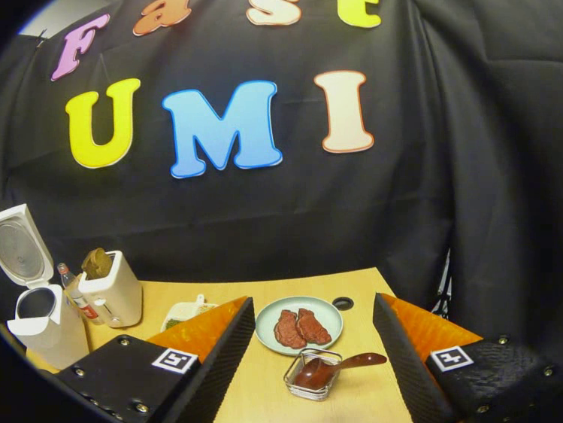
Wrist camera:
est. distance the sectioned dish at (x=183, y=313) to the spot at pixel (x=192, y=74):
77.1 cm
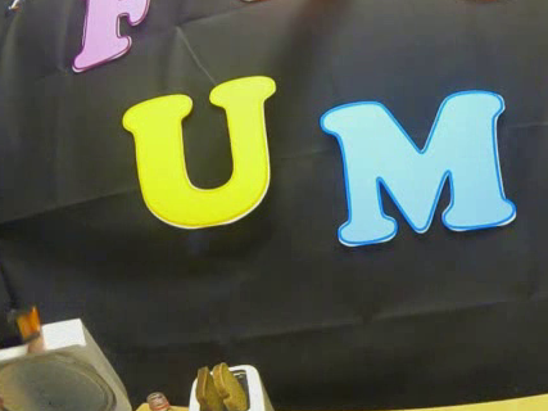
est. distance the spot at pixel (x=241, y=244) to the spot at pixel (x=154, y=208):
20.7 cm
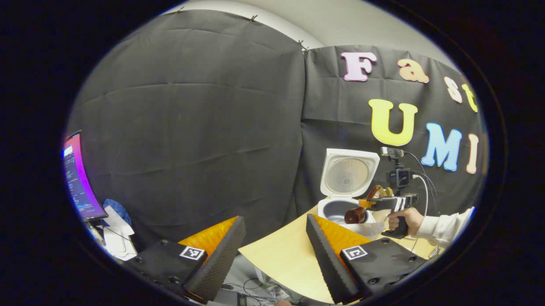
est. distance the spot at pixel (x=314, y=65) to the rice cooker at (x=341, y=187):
124.3 cm
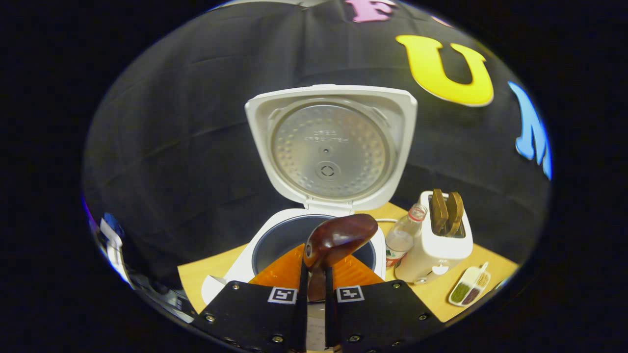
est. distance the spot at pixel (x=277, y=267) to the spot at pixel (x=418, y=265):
27.4 cm
